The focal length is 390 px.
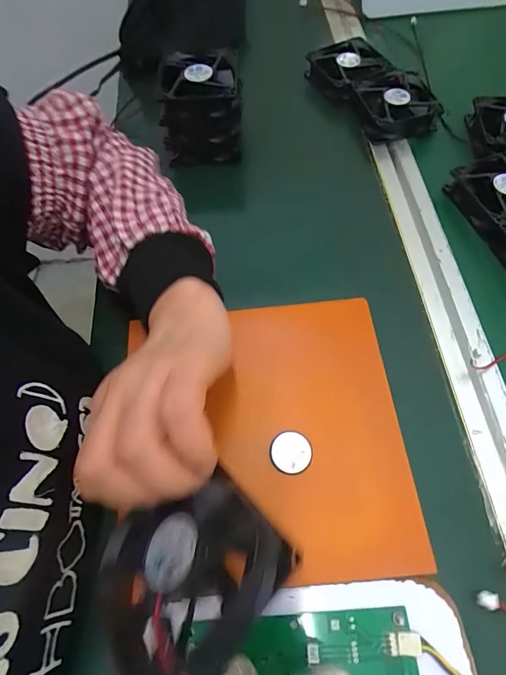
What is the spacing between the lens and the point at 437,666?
219mm

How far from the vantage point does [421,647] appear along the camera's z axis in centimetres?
22.3

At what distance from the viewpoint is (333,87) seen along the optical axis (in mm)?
482

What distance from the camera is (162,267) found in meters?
0.284

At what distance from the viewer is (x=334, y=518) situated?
275 mm

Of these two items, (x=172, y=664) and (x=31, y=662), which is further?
(x=31, y=662)

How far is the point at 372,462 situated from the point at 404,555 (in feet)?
0.196

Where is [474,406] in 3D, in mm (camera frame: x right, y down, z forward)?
(176, 55, 309)

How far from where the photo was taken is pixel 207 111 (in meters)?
0.388

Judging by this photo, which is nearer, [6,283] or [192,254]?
[6,283]

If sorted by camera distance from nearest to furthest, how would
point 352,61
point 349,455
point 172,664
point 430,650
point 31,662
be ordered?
point 172,664 → point 31,662 → point 430,650 → point 349,455 → point 352,61

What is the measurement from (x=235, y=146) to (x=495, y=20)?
1.661 feet

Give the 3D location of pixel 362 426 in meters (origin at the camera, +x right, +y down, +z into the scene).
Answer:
(0.081, 0.066, 0.287)

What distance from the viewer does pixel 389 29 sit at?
0.565m

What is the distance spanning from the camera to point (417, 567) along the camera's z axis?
0.808 feet

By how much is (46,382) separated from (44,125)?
187mm

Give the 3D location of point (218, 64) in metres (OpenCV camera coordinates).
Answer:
(-0.036, -0.287, 0.410)

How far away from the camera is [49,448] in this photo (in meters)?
0.224

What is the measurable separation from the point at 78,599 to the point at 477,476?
0.917ft

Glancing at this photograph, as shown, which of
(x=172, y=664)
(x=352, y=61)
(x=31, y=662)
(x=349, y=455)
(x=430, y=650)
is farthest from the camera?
(x=352, y=61)

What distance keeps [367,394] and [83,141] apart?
285 mm

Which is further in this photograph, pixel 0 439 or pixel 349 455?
pixel 349 455

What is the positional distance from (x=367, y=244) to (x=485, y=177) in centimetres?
21.9
